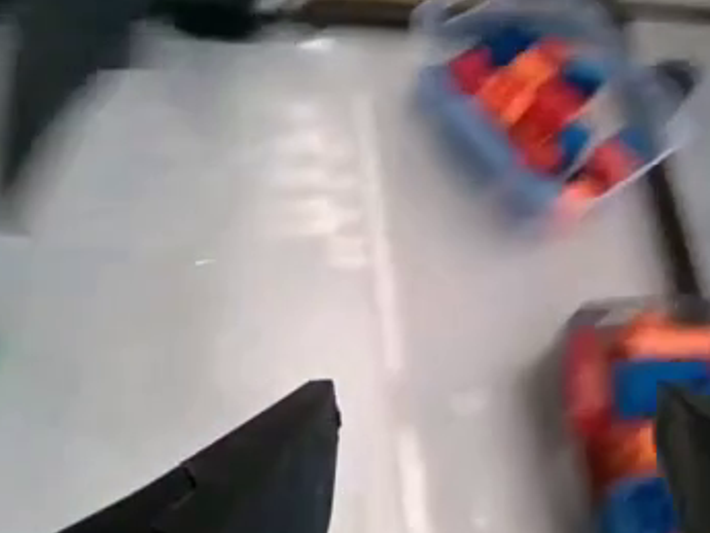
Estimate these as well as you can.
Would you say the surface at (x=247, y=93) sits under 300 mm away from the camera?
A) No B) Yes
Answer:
A
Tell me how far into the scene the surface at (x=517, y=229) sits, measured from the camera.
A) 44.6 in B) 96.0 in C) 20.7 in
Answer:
C
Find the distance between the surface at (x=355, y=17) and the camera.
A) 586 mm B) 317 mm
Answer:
A
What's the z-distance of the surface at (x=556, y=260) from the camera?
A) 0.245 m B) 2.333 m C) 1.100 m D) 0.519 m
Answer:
D
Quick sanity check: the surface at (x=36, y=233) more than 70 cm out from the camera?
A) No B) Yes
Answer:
A
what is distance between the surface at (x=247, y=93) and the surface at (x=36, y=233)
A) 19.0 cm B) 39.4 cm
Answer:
A
